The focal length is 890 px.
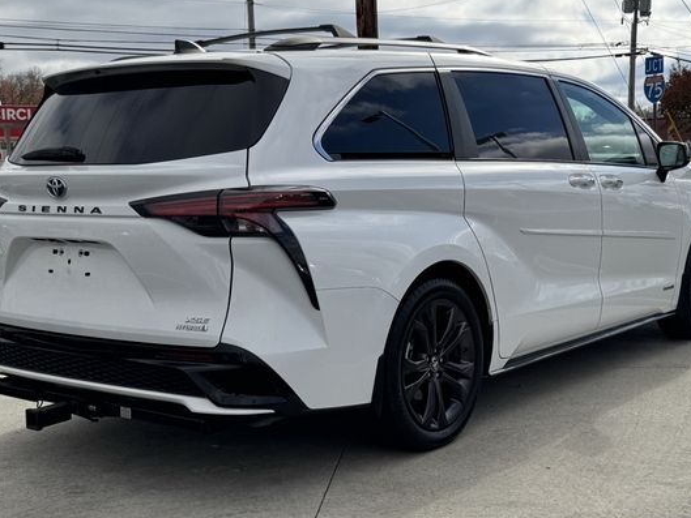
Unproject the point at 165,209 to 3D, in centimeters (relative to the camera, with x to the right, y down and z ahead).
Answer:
(-71, -20, 351)

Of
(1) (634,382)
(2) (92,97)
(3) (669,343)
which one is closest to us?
(2) (92,97)

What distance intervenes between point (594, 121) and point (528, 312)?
1.56m

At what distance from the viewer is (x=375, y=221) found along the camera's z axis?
381 cm

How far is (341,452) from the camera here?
14.1 feet

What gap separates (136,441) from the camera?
4.56 m

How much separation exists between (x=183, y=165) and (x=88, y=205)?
0.47m

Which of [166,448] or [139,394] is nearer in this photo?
[139,394]

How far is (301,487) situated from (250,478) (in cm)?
26

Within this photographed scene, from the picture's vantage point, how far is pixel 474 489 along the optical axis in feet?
12.5

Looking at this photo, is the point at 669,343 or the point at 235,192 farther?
the point at 669,343

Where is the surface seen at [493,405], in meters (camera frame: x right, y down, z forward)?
(0.85, 0.84, 5.10)

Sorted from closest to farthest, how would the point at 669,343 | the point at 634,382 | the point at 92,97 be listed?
the point at 92,97
the point at 634,382
the point at 669,343

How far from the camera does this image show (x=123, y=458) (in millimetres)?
4314

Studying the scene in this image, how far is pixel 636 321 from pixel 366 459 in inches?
98.8

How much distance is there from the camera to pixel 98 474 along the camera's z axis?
4.11 meters

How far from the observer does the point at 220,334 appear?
3.44 meters

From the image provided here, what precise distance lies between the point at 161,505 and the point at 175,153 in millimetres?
1472

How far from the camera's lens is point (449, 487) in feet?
12.6

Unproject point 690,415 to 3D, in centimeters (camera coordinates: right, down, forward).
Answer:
(185, 84, 477)

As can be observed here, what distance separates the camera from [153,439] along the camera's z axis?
15.1 feet

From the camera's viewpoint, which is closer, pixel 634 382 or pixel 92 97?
pixel 92 97

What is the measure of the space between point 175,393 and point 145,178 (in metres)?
0.87
